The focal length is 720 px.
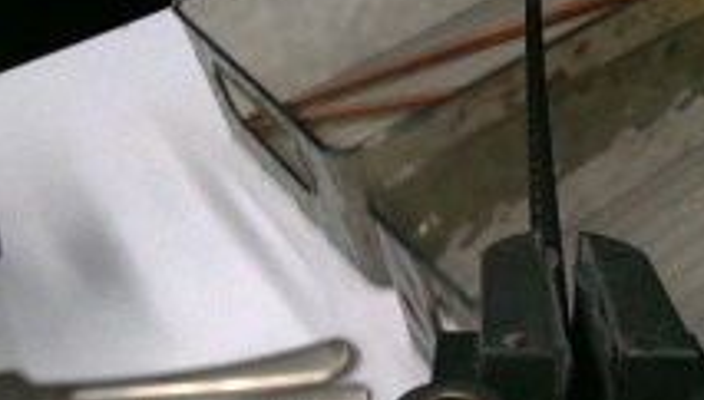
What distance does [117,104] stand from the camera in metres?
0.45

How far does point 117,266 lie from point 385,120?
5.70 inches

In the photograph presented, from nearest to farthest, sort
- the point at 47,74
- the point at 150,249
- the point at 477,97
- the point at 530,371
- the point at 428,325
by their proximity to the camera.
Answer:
1. the point at 530,371
2. the point at 428,325
3. the point at 477,97
4. the point at 150,249
5. the point at 47,74

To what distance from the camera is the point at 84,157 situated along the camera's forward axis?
41.4cm

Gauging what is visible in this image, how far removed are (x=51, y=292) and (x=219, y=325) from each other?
0.09 meters

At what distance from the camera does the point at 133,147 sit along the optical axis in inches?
16.19

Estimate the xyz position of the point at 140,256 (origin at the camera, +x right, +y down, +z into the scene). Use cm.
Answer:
(-9.4, 2.6, 34.7)

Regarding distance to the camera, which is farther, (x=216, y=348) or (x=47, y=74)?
(x=47, y=74)

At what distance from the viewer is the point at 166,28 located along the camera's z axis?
49.9 centimetres

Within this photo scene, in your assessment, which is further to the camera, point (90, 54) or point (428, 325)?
point (90, 54)

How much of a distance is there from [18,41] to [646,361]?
2.141ft

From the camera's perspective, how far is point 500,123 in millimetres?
246

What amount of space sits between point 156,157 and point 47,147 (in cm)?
6.8

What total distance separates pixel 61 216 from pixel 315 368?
0.17 m

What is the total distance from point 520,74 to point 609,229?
0.261 feet

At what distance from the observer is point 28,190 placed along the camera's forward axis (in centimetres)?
40.3

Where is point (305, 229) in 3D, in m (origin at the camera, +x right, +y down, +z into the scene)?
(-0.019, 0.014, 0.336)

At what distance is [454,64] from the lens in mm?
401

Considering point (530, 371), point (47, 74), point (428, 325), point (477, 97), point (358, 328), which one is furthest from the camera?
point (47, 74)

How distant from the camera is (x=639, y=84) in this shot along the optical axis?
0.890 ft

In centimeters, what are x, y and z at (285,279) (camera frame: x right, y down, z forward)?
(-2.7, 3.4, 31.6)

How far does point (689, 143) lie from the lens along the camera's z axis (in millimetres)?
313

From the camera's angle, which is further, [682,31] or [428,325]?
[682,31]
